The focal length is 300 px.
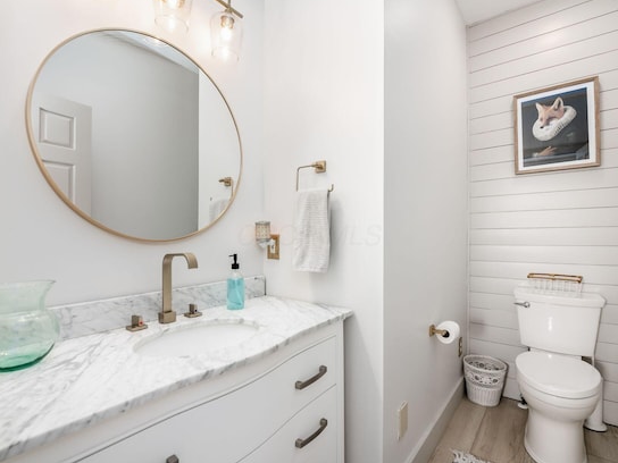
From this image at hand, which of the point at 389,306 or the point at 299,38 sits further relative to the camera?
the point at 299,38

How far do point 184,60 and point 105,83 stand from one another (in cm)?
36

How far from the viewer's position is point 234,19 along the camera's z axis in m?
1.37

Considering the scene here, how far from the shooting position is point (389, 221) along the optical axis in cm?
122

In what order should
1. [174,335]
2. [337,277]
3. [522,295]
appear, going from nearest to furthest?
[174,335] → [337,277] → [522,295]

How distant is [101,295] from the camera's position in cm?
104

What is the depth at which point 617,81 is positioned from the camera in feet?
5.98

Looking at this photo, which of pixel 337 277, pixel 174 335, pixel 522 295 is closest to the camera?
pixel 174 335

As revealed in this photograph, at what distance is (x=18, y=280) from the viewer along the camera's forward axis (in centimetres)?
87

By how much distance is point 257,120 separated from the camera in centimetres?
163

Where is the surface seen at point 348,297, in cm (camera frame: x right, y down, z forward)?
(17, 29, 129)

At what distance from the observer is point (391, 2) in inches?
49.5

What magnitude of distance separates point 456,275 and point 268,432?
1.66m

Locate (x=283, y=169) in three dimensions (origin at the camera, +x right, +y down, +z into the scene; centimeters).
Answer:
(-13, -32, 155)

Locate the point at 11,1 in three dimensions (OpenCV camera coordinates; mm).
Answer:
(-860, -666, 879)

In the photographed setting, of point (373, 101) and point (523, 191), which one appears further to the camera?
point (523, 191)

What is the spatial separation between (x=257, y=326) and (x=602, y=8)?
2771mm

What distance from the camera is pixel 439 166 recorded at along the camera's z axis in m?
1.76

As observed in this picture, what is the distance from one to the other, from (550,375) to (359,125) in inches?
62.4

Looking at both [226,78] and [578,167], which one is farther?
[578,167]

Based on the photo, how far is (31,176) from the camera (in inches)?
35.6

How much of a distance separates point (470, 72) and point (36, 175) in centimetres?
272

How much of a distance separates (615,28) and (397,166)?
1853 millimetres
